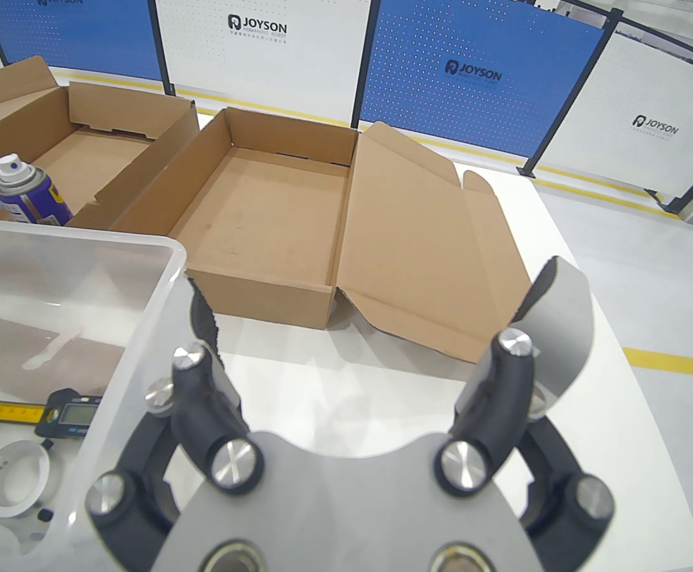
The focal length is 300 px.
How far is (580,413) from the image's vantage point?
299 mm

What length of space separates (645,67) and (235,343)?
2863 millimetres

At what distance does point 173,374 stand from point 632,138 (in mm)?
3117

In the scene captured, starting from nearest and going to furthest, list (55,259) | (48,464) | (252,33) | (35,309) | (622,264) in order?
(48,464)
(55,259)
(35,309)
(622,264)
(252,33)

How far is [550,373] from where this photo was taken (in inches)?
2.93

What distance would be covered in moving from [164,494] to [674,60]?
3.02 m

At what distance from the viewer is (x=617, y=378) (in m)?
0.33

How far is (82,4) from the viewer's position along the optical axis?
1784 millimetres

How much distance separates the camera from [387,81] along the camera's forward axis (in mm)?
2009

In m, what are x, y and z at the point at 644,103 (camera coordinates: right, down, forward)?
(2.070, -1.256, 1.813)

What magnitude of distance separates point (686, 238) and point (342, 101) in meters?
2.81

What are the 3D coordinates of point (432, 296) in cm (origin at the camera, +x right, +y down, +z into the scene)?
(8.9, 1.1, 31.4)

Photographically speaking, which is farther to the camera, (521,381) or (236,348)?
(236,348)

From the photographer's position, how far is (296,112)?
7.466 ft

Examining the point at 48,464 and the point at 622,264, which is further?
the point at 622,264

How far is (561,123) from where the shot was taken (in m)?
2.03

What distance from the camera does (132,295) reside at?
27.8 centimetres

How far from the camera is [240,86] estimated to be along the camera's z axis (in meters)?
2.17

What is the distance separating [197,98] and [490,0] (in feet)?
7.18

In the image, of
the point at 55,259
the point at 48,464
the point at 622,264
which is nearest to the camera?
the point at 48,464

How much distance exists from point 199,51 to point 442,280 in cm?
264.2

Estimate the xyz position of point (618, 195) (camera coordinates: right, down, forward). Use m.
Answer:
(2.249, -0.737, 2.295)

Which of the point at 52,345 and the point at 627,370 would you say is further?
the point at 627,370
